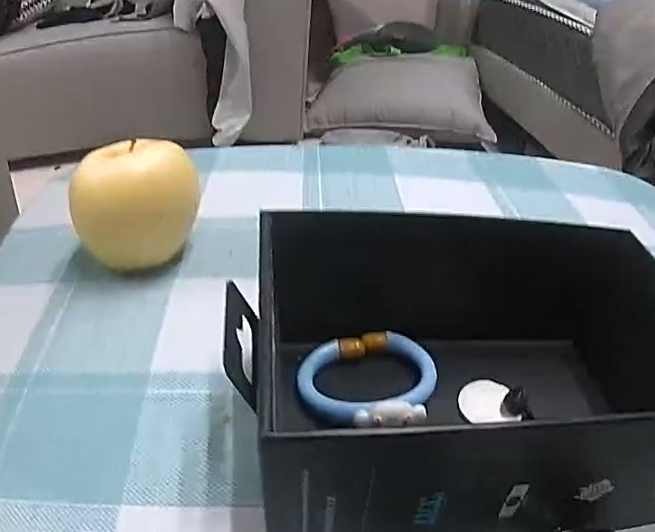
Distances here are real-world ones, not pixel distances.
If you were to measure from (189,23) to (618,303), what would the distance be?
1.150 m

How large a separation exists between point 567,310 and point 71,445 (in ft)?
0.787

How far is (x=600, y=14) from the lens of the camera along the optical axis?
921 millimetres

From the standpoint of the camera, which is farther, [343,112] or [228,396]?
[343,112]

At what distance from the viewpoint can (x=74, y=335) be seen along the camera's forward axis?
0.262 m

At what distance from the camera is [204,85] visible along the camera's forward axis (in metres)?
1.226

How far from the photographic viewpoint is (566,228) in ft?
0.772

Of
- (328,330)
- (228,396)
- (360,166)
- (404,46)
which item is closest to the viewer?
(228,396)

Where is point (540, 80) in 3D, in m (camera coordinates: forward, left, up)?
(1.275, -0.516, 0.487)

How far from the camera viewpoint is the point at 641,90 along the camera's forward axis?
0.742 metres

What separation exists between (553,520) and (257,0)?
1219mm

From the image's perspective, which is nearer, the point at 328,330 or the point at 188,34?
the point at 328,330

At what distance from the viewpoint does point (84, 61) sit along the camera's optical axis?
3.778 ft

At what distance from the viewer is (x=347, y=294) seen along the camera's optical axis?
24.5 cm

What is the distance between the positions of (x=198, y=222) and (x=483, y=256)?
0.196 m

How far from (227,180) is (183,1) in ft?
2.969

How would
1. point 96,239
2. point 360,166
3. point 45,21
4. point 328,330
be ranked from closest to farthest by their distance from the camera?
point 328,330 < point 96,239 < point 360,166 < point 45,21

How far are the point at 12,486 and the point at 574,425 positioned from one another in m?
0.206

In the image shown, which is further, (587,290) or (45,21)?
(45,21)

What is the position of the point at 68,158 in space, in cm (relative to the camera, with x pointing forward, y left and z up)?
(132.0, 66.4, 30.6)

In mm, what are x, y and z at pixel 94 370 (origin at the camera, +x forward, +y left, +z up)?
(242, 110, -45)

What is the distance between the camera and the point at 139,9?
1.318 meters

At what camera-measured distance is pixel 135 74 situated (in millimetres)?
1188
